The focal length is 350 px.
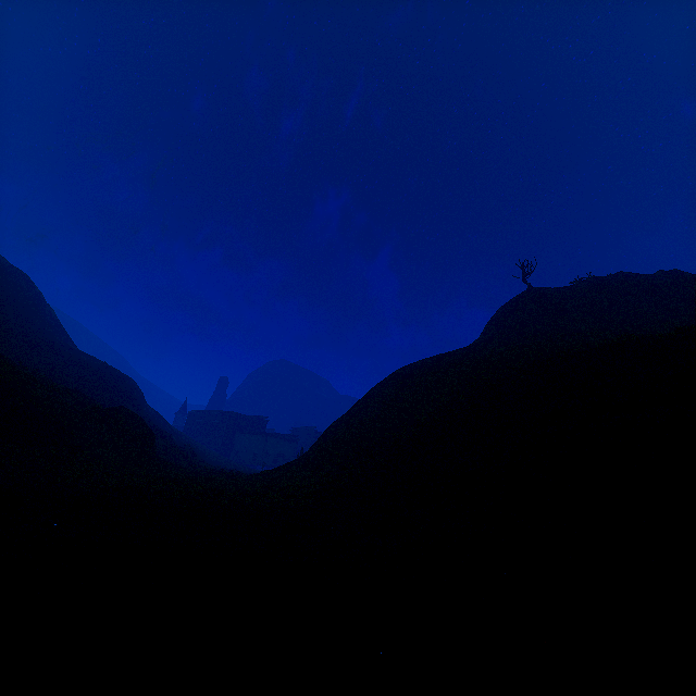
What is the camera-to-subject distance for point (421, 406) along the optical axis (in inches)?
763

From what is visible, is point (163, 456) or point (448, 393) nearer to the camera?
point (448, 393)

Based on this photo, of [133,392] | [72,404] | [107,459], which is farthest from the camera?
[133,392]

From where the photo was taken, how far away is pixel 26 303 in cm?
4266

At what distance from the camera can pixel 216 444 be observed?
3059 inches

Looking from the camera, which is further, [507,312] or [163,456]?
[507,312]

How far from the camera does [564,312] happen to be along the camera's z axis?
28.6 metres

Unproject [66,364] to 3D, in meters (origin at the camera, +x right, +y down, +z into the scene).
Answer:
(-30.02, 1.80, 37.16)

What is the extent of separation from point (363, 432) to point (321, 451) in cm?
329

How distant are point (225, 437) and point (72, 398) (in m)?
56.7

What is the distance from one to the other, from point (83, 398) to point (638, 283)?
4575cm

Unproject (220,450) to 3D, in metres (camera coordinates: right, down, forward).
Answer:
(-28.20, 22.68, 76.81)

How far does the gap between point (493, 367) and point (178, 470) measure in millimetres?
20856

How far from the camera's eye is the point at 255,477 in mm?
21859

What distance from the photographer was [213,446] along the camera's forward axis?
256 feet

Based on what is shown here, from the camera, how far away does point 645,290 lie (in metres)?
28.4

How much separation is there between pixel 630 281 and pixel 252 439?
6847cm

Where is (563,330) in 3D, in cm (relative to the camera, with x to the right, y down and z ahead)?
(1611, -134, 2597)

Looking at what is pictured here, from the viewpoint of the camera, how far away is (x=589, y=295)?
2959 centimetres

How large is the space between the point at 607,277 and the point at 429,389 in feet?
74.4

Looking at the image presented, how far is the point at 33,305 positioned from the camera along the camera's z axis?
146 ft

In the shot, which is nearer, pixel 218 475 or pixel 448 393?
pixel 448 393

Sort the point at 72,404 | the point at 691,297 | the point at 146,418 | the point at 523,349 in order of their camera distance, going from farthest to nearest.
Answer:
the point at 146,418 → the point at 691,297 → the point at 72,404 → the point at 523,349
